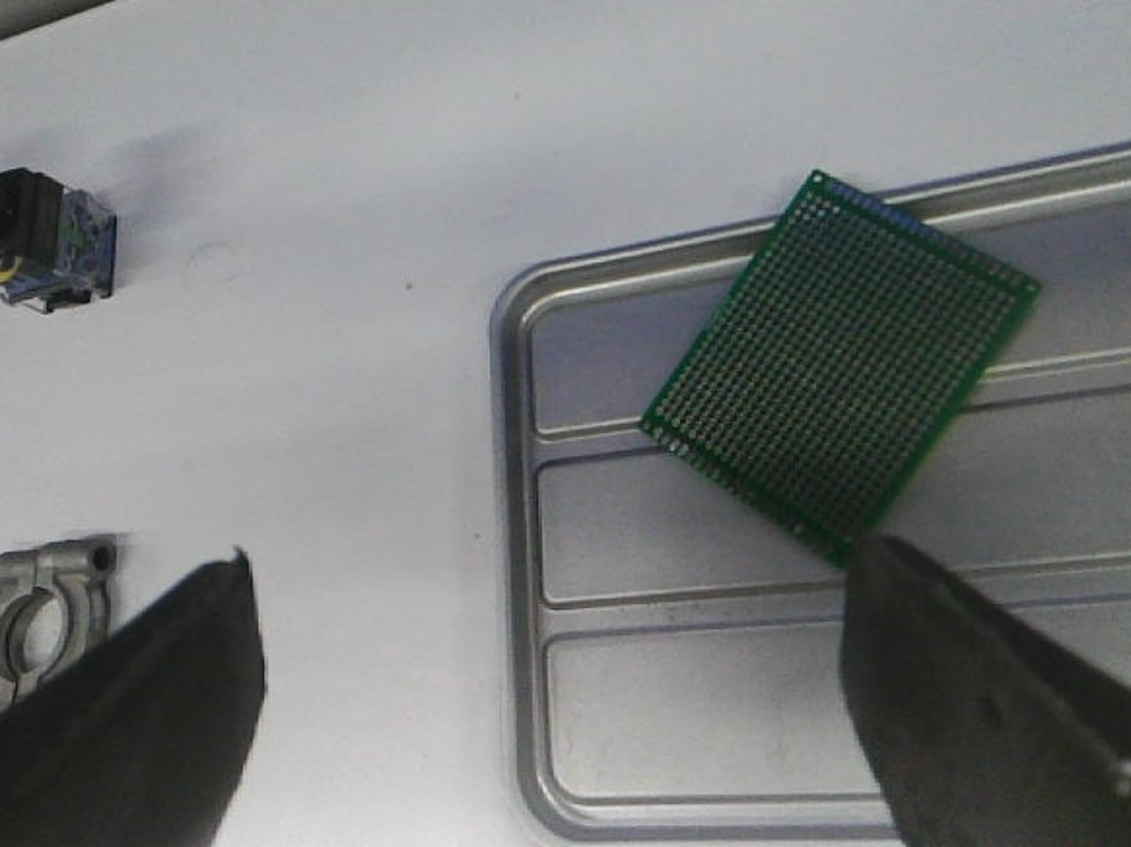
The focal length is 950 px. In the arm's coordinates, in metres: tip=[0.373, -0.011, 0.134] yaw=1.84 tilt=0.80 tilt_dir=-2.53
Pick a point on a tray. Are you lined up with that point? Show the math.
Tray: at (675, 624)
Going straight down, the gripper lands at: (731, 680)
Gap right in the image ~ -0.012 m
Gap up in the image ~ 0.014 m
Image right, in the arm's axes = (cos(yaw), sin(yaw)) = (cos(1.84), sin(1.84)) = (-0.266, 0.964)
Image up, in the arm's axes = (-sin(yaw), cos(yaw)) = (-0.964, -0.266)
Move = gap right * image right + gap up * image up = -0.012 * (-0.266, 0.964) + 0.014 * (-0.964, -0.266) = (-0.010, -0.015) m
Goal = tip + move = (0.373, -0.011) + (-0.010, -0.015) = (0.363, -0.026) m
Length of the move = sqrt((-0.010)**2 + (-0.015)**2) = 0.018 m
Lined up (within 0.02 m)? 0.018 < 0.02, so yes
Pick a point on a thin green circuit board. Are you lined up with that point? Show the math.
Thin green circuit board: at (852, 340)
Going straight down, the gripper lands at: (731, 680)
Gap right in the image ~ 0.038 m
Gap up in the image ~ 0.079 m
Image right, in the arm's axes = (cos(yaw), sin(yaw)) = (cos(1.84), sin(1.84)) = (-0.266, 0.964)
Image up, in the arm's axes = (-sin(yaw), cos(yaw)) = (-0.964, -0.266)
Move = gap right * image right + gap up * image up = 0.038 * (-0.266, 0.964) + 0.079 * (-0.964, -0.266) = (-0.086, 0.016) m
Goal = tip + move = (0.373, -0.011) + (-0.086, 0.016) = (0.287, 0.005) m
Length of the move = sqrt((-0.086)**2 + 0.016**2) = 0.087 m
Lined up (within 0.02 m)? 0.087 >= 0.02, so no
